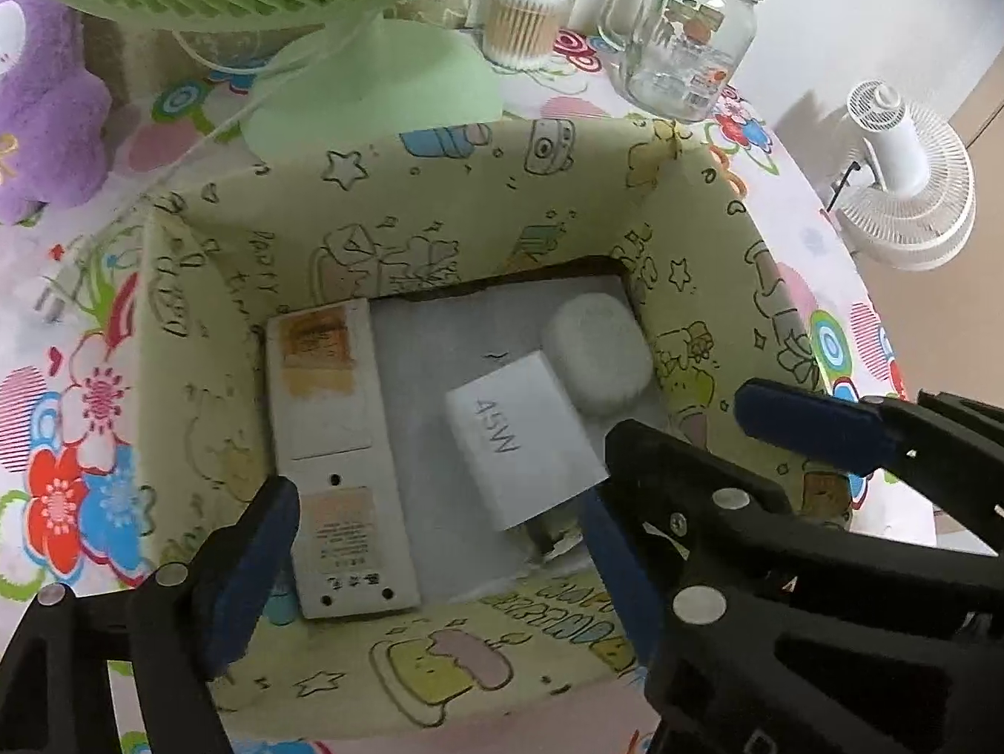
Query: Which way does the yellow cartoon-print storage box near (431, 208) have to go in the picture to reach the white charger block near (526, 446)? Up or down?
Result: down
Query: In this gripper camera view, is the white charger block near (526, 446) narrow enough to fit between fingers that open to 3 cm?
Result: no
